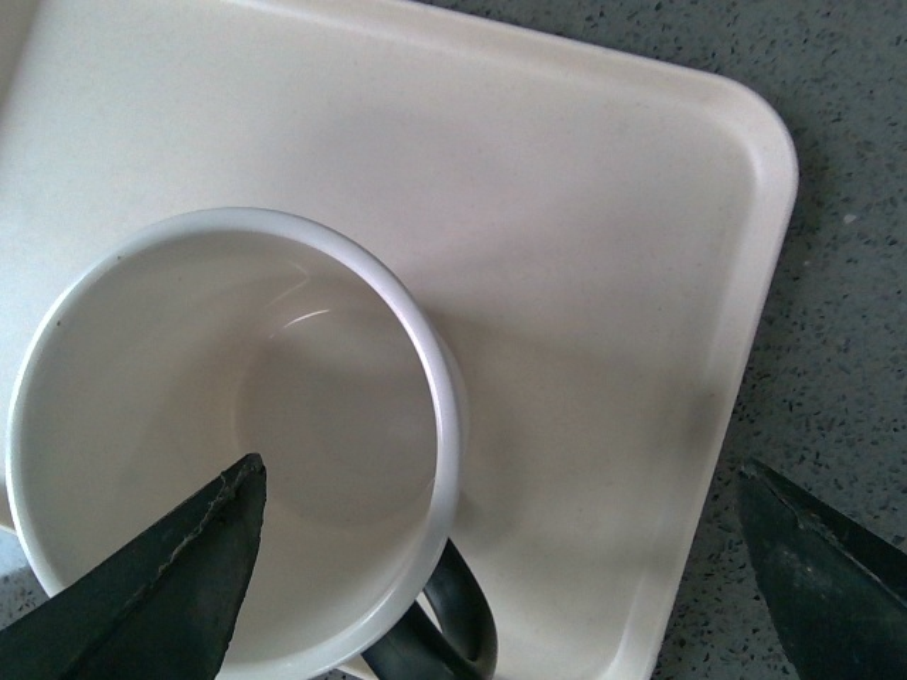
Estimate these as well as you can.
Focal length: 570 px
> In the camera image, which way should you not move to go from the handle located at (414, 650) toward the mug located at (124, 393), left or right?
right
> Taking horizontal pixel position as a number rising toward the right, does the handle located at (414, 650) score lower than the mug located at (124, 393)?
no
